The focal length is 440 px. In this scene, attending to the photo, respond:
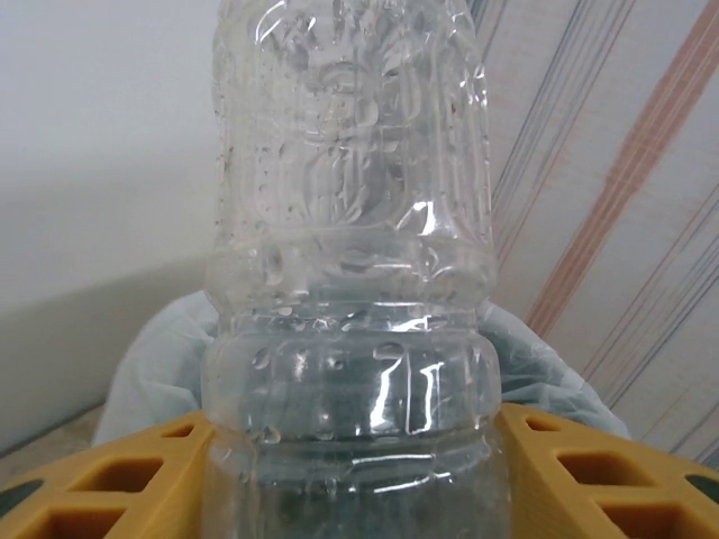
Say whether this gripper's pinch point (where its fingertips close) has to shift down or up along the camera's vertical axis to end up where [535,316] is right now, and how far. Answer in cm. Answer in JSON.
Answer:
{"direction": "down", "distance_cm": 2.8}

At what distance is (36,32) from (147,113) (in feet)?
0.307

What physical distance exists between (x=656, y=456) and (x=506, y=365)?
0.235 m

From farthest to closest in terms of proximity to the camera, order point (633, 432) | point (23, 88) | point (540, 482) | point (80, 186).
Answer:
point (633, 432) > point (80, 186) > point (23, 88) > point (540, 482)

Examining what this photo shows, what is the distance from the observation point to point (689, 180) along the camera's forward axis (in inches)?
16.63

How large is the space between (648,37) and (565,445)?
0.485 metres

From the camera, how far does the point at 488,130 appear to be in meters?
0.521

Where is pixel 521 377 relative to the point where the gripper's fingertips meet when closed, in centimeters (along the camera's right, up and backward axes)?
(10.8, -3.8, -18.9)

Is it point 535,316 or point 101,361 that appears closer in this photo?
point 101,361

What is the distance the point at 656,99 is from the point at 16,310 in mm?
611

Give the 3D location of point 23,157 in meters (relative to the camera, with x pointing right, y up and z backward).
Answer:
(-0.237, 0.078, -0.309)

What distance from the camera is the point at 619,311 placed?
49.2cm

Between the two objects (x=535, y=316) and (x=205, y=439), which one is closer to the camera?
(x=205, y=439)

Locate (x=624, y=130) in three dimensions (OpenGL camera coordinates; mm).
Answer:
(274, 139, -442)

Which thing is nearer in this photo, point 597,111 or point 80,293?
point 80,293

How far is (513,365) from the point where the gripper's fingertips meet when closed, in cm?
22.3

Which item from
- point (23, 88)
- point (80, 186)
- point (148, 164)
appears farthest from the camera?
point (148, 164)

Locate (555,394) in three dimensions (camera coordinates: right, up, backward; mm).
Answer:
(121, -77, -262)

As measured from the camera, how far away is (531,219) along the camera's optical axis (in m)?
0.522

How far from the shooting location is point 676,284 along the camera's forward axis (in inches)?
17.81

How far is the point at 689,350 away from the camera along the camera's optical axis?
46.2 cm

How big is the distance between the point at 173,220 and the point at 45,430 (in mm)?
246

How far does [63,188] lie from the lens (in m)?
0.341

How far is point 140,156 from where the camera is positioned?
0.379 metres

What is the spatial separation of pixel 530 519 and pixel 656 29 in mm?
493

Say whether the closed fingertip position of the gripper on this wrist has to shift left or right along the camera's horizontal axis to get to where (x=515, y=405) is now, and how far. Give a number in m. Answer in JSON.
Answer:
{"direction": "right", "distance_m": 0.032}

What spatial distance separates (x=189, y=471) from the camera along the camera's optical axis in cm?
7.1
